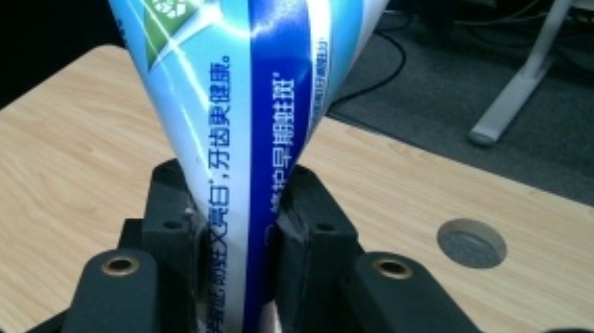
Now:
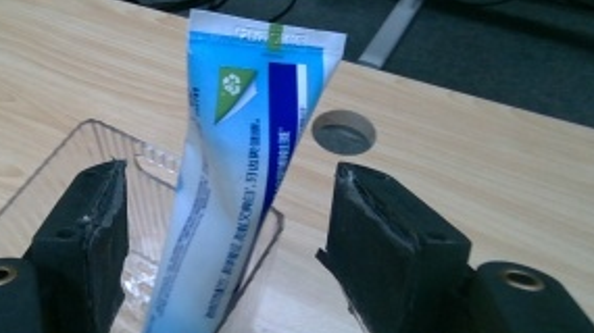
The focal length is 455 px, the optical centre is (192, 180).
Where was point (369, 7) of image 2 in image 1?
[485, 75]
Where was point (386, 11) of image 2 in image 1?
[504, 80]
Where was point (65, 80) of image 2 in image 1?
hidden
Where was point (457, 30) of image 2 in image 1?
[589, 102]
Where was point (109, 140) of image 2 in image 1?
hidden
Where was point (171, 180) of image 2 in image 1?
hidden
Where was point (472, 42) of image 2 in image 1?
out of view
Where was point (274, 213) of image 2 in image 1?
out of view
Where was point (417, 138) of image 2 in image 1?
[553, 257]
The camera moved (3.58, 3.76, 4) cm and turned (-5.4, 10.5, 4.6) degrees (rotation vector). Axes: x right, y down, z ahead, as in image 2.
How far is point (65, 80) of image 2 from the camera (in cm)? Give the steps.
Match in image 1: hidden, so can't triangulate
Estimated depth: about 42.1 cm
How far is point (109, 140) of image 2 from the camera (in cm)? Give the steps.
Match in image 1: hidden, so can't triangulate
Estimated depth: about 22.0 cm
